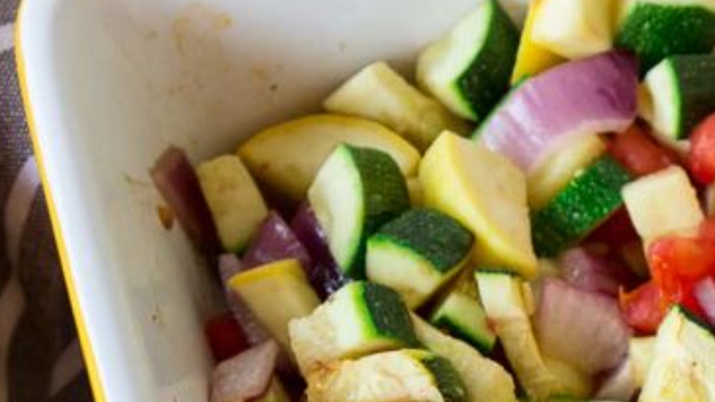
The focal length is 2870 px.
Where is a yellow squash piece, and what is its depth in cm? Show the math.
Pixel: (480, 201)
Edges: (435, 140), (533, 273)
Size in pixels = sqrt((533 - 435)**2 + (273 - 140)**2) = 165 px
Actual size ~ 3.3 cm
Depth = focal length * actual size / size in pixels = 2870 * 3.3 / 165 = 57.4 cm
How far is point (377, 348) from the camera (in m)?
0.562
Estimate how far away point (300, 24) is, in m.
0.599
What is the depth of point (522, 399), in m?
0.584
